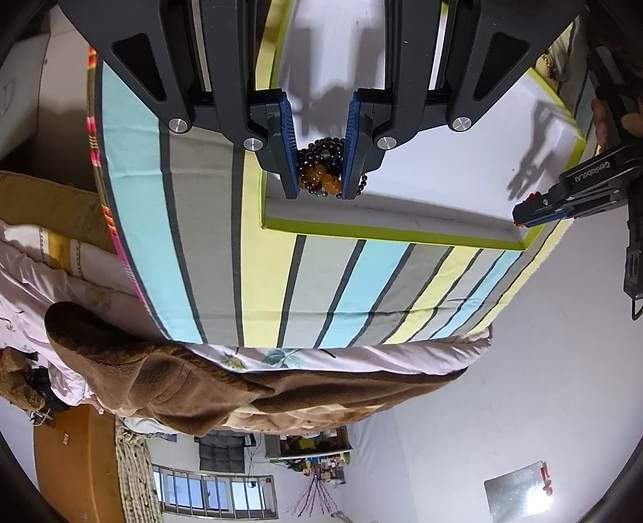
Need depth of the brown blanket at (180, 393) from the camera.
40.9 cm
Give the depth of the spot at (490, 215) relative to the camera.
20.6 cm
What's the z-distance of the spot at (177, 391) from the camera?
40.3 cm
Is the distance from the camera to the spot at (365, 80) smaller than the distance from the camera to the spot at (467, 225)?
Yep
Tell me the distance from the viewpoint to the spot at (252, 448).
177.7 cm
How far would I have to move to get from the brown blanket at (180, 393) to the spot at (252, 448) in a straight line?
213.6 cm
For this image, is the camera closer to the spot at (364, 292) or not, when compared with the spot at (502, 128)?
Nope
